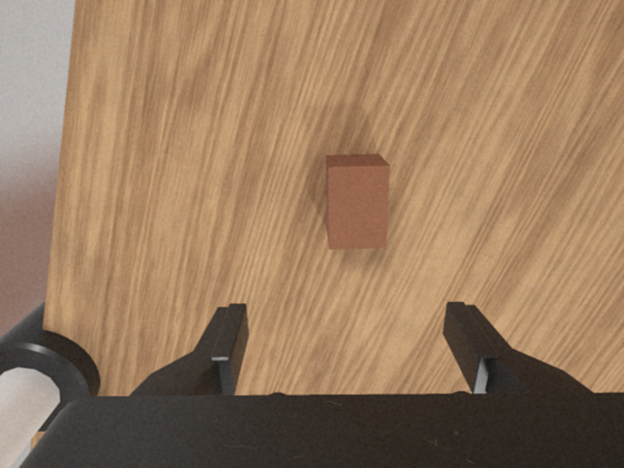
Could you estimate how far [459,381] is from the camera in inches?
12.97

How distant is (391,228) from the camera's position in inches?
10.92

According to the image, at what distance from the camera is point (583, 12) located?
9.00 inches

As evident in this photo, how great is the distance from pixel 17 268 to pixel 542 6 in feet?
4.772

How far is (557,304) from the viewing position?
0.991 feet

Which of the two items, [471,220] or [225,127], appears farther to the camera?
[471,220]

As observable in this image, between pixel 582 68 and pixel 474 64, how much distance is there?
0.221 feet

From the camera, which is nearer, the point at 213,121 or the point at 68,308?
the point at 213,121

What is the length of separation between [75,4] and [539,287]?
0.362 metres

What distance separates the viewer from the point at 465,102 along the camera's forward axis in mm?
246

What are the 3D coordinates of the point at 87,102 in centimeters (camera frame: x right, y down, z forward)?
(-14.1, -8.2, 24.4)

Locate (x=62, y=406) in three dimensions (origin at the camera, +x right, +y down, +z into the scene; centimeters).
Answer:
(-19.8, 13.8, 31.0)

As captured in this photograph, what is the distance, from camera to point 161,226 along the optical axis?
27.5 cm

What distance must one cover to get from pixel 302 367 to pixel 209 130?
200 millimetres

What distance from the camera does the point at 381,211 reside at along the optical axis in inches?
9.15

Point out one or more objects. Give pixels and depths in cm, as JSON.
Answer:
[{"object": "block", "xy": [356, 201], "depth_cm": 23.0}]

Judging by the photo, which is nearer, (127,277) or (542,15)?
(542,15)

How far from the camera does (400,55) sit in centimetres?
23.6
